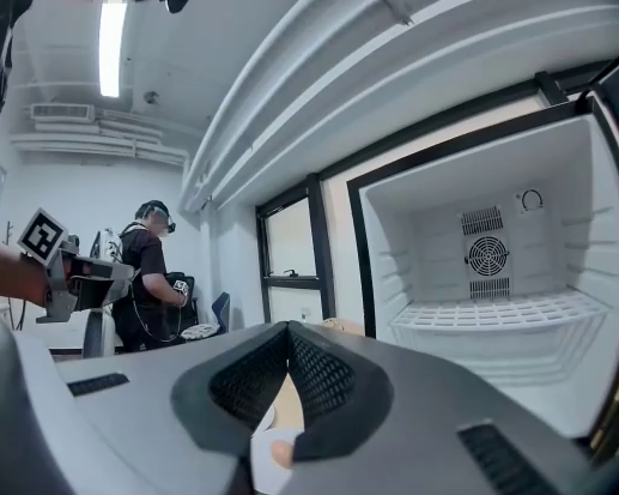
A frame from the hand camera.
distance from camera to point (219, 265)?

88.8 in

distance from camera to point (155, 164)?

71.5 in

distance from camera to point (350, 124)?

34.1 in

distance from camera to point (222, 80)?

54.9 in

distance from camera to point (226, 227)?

80.4 in

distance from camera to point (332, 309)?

53.0 in

